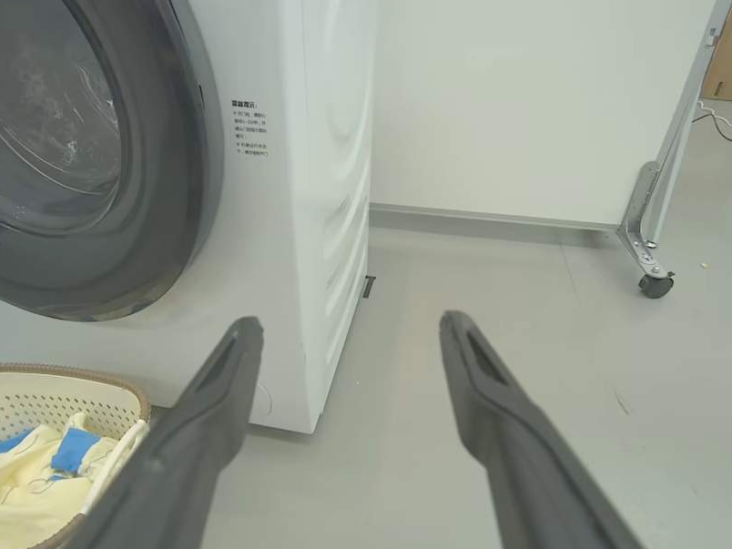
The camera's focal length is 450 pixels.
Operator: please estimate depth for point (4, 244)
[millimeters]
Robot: about 494 mm
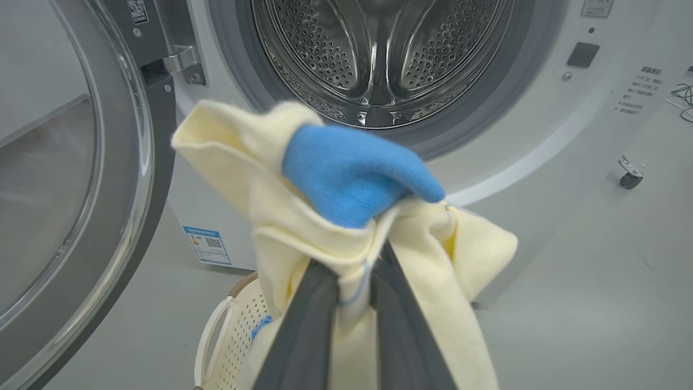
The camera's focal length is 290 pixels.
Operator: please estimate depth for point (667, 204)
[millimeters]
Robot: about 835 mm
